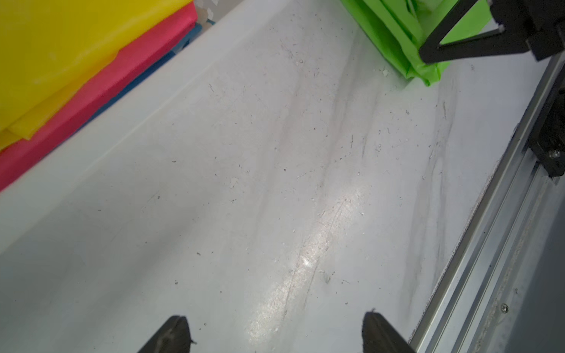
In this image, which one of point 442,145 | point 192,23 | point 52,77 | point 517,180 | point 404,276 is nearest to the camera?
point 52,77

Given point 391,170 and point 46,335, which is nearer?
point 46,335

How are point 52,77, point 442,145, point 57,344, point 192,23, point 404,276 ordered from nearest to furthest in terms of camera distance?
point 52,77, point 192,23, point 57,344, point 404,276, point 442,145

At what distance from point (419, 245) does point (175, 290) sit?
0.799 feet

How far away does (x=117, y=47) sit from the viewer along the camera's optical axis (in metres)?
0.11

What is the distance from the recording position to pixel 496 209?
0.34 meters

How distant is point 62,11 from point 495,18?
262 mm

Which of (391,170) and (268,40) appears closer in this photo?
(268,40)

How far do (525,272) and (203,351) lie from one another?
399 millimetres

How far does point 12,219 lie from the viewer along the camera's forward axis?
2.95 inches

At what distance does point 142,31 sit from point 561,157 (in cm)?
53.6

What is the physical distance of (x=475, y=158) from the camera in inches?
13.13

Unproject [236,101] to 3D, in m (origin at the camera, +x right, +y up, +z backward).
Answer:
(-0.039, 0.059, -0.214)

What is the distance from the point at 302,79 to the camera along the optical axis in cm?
24.4

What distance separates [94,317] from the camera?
0.16m

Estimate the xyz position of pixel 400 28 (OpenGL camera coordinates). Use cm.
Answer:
(11.0, 13.1, -25.1)

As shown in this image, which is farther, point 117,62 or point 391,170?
point 391,170

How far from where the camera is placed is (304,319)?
219 millimetres

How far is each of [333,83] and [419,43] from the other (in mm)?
85

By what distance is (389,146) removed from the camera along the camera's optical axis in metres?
0.28

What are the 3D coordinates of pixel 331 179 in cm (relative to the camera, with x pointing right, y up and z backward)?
(4.5, -0.3, -24.5)

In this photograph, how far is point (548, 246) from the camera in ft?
1.21
